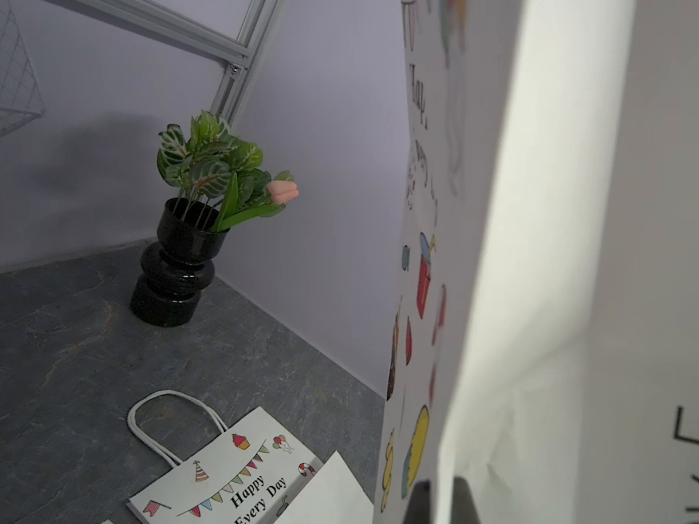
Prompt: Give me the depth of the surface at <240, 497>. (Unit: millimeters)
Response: Approximately 512 millimeters.

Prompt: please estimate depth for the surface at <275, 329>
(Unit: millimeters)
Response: I'd estimate 829 millimeters.

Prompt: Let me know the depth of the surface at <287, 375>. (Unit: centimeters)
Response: Depth: 73.6 centimeters.

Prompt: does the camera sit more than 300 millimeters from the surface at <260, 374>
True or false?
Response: True.

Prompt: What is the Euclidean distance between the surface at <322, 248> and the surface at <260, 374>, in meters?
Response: That's roughly 0.256 meters.

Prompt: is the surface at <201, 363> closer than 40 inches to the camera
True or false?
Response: True.

